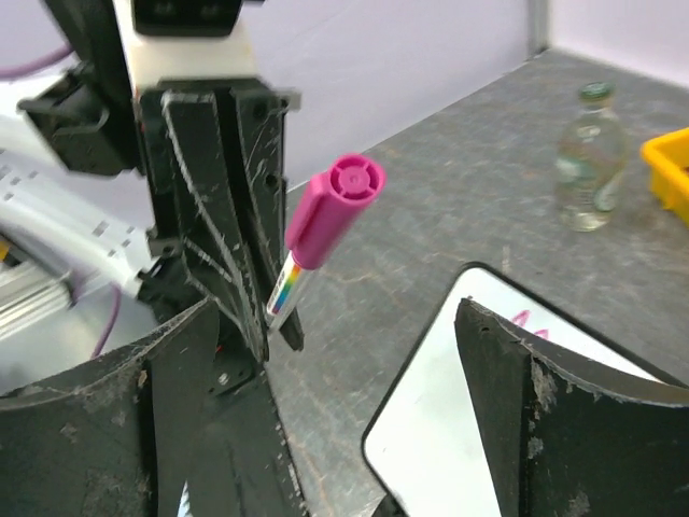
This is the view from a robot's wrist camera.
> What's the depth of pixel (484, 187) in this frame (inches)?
23.6 inches
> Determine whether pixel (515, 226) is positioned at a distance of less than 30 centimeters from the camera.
no
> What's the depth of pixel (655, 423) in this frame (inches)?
2.2 inches
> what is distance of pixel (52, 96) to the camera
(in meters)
0.280 meters
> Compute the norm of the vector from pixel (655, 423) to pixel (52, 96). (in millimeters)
352 millimeters
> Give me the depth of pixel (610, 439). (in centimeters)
6.5 centimeters
